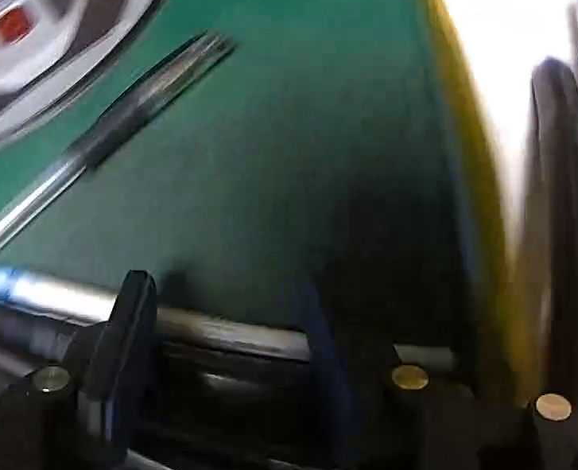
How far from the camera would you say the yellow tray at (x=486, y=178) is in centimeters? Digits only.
11.5

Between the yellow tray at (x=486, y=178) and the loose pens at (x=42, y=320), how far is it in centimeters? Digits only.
12.5

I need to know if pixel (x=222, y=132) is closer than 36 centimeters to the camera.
yes

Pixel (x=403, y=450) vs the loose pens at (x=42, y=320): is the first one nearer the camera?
yes

